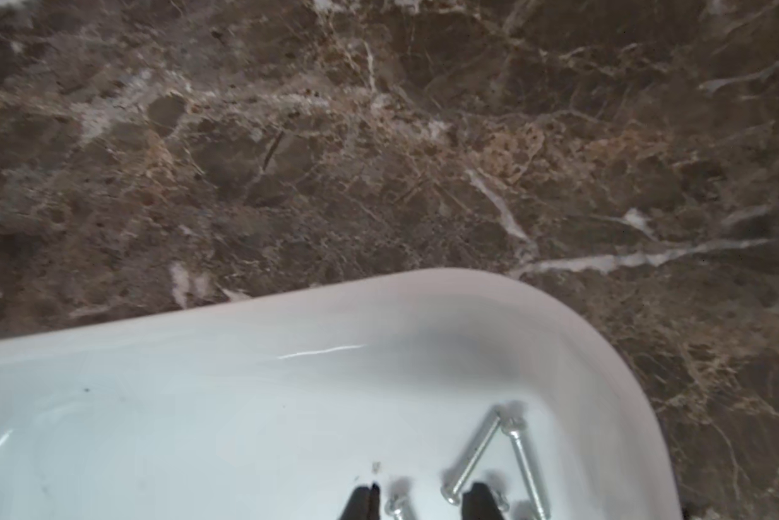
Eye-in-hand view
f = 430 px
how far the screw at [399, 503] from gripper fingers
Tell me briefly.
About 2.7 inches straight-line.
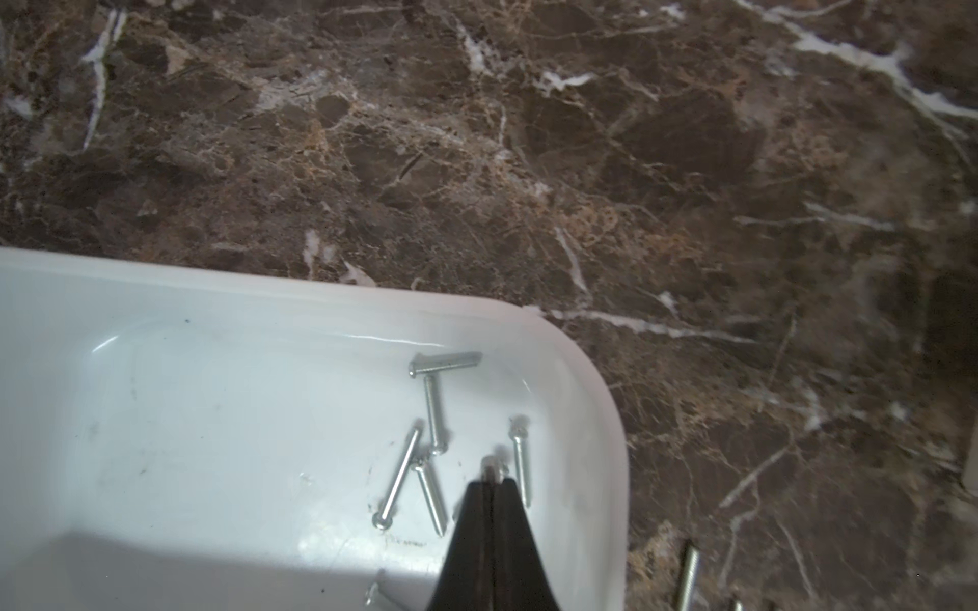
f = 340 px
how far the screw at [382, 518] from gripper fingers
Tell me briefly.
About 3.6 inches straight-line.
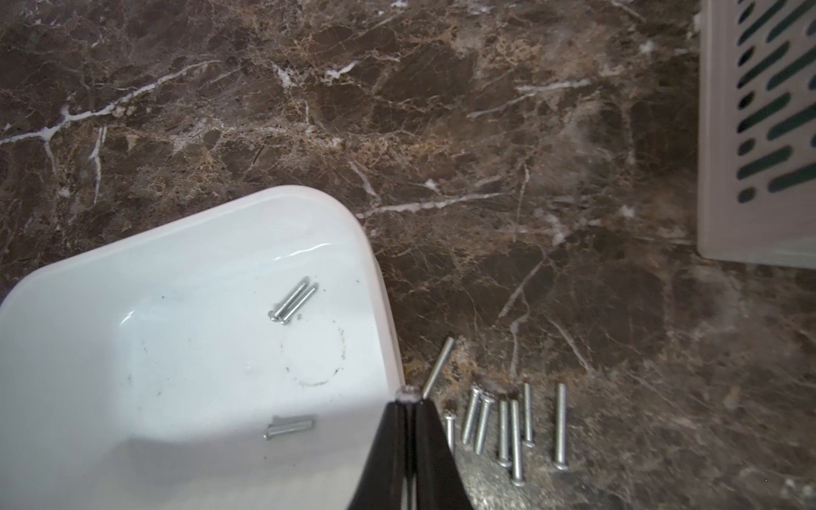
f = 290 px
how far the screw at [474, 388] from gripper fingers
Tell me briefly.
About 3.8 inches straight-line.
